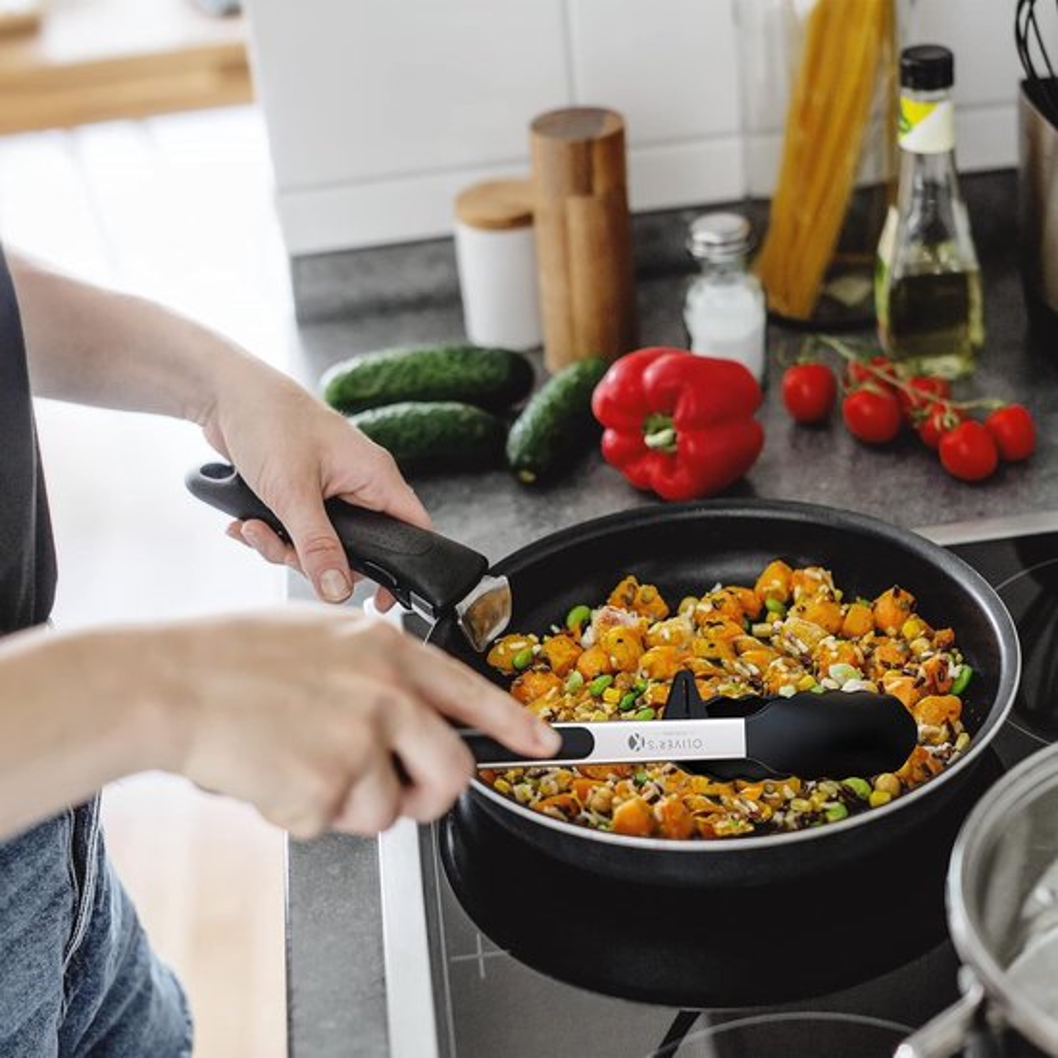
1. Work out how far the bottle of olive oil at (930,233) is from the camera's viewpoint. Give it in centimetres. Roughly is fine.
Around 158 centimetres.
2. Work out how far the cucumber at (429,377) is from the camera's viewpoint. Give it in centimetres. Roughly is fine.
Around 164 centimetres.
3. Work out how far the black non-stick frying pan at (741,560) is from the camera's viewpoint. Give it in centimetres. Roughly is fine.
Around 143 centimetres.
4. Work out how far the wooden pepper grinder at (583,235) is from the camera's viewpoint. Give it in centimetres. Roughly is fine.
Around 164 centimetres.
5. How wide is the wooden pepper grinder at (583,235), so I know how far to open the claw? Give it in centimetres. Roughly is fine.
6 centimetres wide.
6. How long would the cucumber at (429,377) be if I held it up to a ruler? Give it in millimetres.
Around 138 millimetres long.
